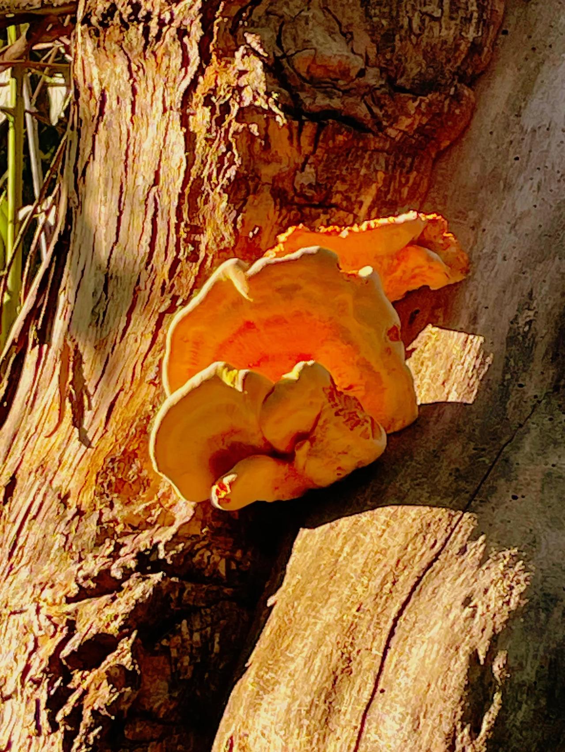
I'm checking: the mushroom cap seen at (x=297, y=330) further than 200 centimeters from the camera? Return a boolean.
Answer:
False
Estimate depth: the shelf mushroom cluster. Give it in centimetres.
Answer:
83.0 centimeters
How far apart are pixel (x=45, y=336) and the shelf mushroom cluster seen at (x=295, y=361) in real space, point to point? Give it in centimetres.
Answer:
25.9 centimeters
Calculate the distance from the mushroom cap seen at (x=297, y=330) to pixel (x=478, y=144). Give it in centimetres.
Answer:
27.9 centimeters
